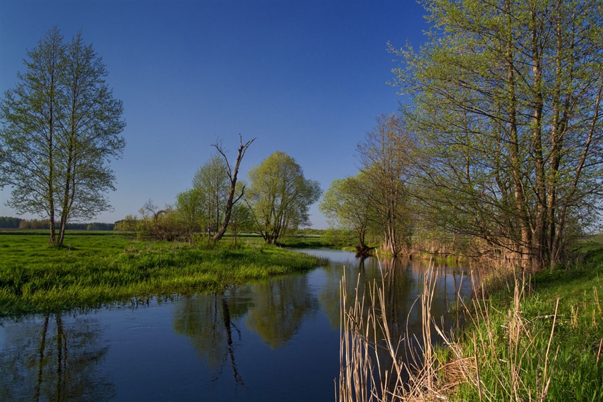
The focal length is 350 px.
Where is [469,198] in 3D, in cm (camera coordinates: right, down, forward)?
(478, -7, 983)

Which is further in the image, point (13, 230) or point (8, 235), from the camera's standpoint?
point (13, 230)

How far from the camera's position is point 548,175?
8500 mm

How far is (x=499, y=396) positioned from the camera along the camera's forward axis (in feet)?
10.1

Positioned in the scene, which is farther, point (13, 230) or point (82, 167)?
point (13, 230)

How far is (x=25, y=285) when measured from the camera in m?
8.85

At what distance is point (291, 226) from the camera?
4231 cm

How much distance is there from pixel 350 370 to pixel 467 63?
9488mm

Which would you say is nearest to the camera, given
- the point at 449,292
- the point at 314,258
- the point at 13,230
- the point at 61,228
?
the point at 449,292

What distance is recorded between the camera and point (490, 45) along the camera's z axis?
998 cm

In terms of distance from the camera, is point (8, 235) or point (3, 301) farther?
point (8, 235)

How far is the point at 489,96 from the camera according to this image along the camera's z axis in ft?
32.2

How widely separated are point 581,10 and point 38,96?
22.4 metres

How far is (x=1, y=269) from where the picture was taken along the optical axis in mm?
9055

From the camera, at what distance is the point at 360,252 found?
3644 centimetres

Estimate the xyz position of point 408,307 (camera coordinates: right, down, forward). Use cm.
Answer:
(312, 310, 1007)

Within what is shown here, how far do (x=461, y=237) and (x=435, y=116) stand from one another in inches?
166

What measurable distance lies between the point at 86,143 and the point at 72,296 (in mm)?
12898

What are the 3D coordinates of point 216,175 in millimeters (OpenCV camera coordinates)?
(-9406, -2840, 38031)

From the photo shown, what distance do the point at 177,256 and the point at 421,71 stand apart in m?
11.2

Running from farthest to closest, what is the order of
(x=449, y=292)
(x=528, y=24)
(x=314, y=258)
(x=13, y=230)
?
1. (x=13, y=230)
2. (x=314, y=258)
3. (x=449, y=292)
4. (x=528, y=24)

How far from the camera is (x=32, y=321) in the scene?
7430 millimetres

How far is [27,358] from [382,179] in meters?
14.3
